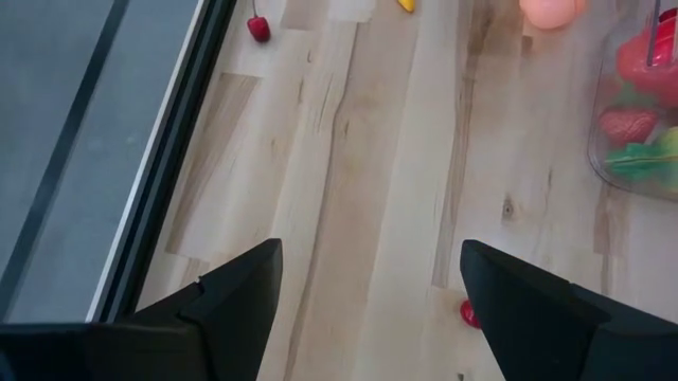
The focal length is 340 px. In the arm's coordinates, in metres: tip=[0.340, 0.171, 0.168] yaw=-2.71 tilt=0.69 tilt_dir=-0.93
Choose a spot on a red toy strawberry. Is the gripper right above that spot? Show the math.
Red toy strawberry: pixel (627, 123)
Where the gripper would land: (392, 286)
Gap right in the image: about 0.169 m
Gap up in the image: about 0.105 m
Image right, in the arm's axes = (cos(yaw), sin(yaw)) = (cos(-2.71), sin(-2.71)) = (-0.908, -0.418)
Image up, in the arm's axes = (-sin(yaw), cos(yaw)) = (0.418, -0.908)
Move = gap right * image right + gap up * image up = 0.169 * (-0.908, -0.418) + 0.105 * (0.418, -0.908) = (-0.110, -0.166) m
New position = tip + move = (0.340, 0.171) + (-0.110, -0.166) = (0.230, 0.005) m
Distance to move = sqrt((-0.110)^2 + (-0.166)^2) = 0.199 m
Lined up (within 0.02 m)? 0.199 >= 0.02, so no
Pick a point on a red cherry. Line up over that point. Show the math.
Red cherry: pixel (257, 24)
Where the gripper would land: (392, 286)
Gap right in the image: about -0.110 m
Gap up in the image: about 0.232 m
Image right, in the arm's axes = (cos(yaw), sin(yaw)) = (cos(-2.71), sin(-2.71)) = (-0.908, -0.418)
Image up, in the arm's axes = (-sin(yaw), cos(yaw)) = (0.418, -0.908)
Move = gap right * image right + gap up * image up = -0.110 * (-0.908, -0.418) + 0.232 * (0.418, -0.908) = (0.197, -0.165) m
New position = tip + move = (0.340, 0.171) + (0.197, -0.165) = (0.537, 0.006) m
Distance to move = sqrt(0.197^2 + (-0.165)^2) = 0.257 m
Already lined up (within 0.02 m)? 0.257 >= 0.02, so no
